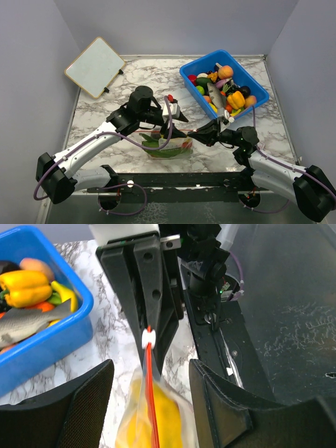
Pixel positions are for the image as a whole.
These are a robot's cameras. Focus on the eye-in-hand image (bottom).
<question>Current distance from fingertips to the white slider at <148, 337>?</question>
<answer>4.0 centimetres</answer>
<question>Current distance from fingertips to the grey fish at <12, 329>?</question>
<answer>33.9 centimetres</answer>
